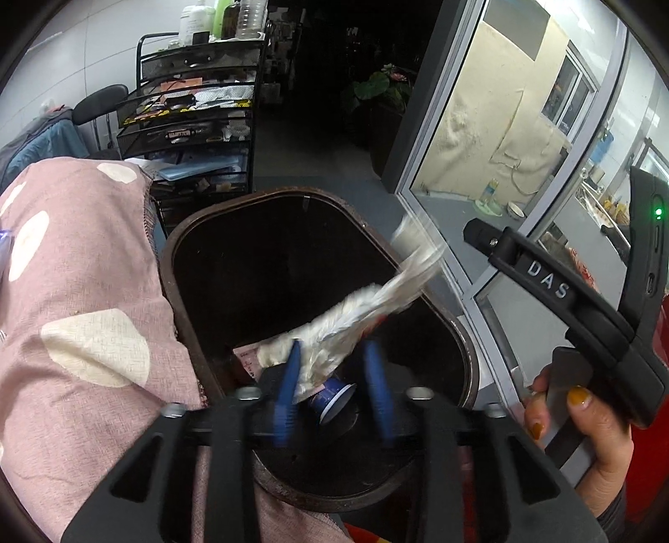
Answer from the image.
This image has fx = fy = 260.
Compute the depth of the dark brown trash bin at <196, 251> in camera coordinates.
The camera is 24.2 cm from the dark brown trash bin at <196, 251>.
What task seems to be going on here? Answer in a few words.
Dropping a wrapper into a bin
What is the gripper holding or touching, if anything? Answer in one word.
Nothing
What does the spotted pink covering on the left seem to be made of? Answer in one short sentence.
It seems to be made of fabric.
